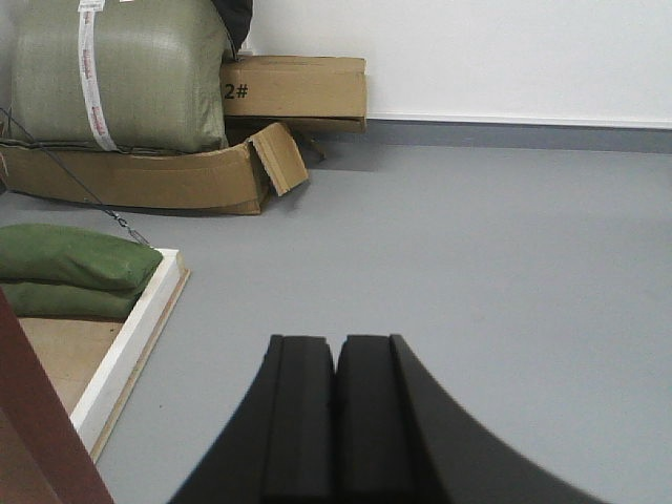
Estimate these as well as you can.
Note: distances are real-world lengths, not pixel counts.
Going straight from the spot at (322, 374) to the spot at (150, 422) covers 1.159 m.
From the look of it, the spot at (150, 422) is 1.138 m from the camera.
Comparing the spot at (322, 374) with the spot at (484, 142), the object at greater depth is the spot at (484, 142).
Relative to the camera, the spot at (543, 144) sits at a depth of 2.104 m.
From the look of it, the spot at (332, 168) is 2.036 m from the camera.
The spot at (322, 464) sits 0.091 m from the camera.
